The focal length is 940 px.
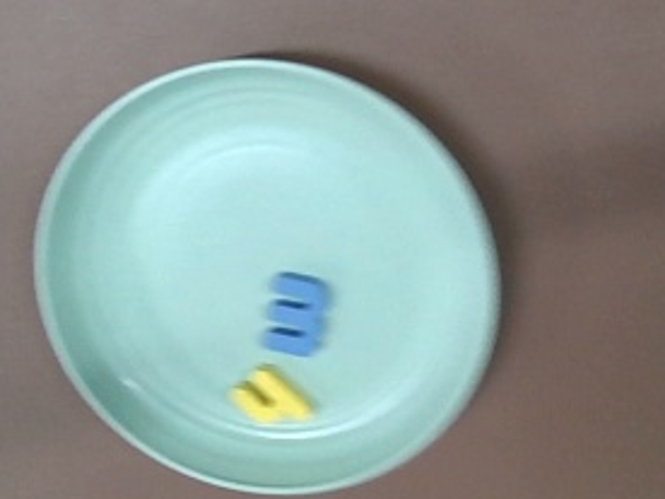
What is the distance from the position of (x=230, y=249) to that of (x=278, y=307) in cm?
3.4

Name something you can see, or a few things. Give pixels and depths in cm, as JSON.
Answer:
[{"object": "plate", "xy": [165, 213], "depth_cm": 42.0}]

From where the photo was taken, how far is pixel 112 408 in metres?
0.436

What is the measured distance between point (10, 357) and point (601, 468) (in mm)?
289

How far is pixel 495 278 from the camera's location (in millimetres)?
413

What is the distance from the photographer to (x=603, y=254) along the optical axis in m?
0.403

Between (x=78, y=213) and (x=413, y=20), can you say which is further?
(x=78, y=213)

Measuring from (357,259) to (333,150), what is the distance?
0.050m

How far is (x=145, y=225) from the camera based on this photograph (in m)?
0.423

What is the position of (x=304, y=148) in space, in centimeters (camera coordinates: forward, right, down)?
(40.0, -1.1, -4.3)

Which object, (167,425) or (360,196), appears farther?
(167,425)

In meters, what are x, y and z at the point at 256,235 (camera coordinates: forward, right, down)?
(0.418, -0.033, -0.006)

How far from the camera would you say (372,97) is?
1.215ft

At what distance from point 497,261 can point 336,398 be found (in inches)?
3.91

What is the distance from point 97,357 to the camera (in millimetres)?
435

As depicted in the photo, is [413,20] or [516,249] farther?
[516,249]

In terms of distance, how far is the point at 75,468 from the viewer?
0.477 m

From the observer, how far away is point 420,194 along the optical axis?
0.395 meters
